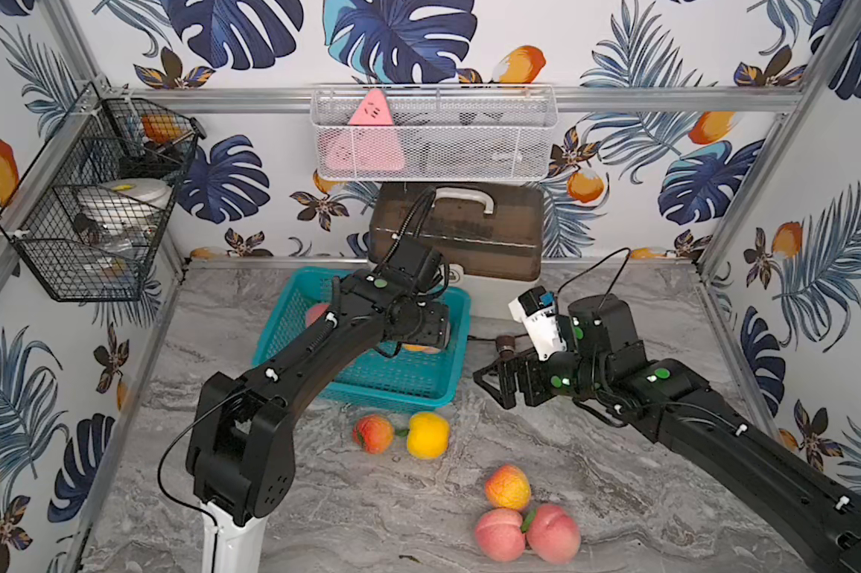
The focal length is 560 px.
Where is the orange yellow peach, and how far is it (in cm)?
(508, 487), 85.5 cm
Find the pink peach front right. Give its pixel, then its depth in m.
(553, 535), 0.800 m
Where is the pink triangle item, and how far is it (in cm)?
(369, 143), 90.5 cm
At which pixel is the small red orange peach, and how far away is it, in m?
(373, 433), 0.911 m
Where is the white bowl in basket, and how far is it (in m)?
(129, 209), 0.816 m
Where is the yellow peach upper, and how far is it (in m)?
(428, 435), 0.914 m
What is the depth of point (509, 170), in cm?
92.9
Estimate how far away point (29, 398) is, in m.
0.799
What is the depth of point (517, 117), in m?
0.961
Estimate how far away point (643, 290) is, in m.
1.195
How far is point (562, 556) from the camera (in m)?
0.807
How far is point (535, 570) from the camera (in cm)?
83.4
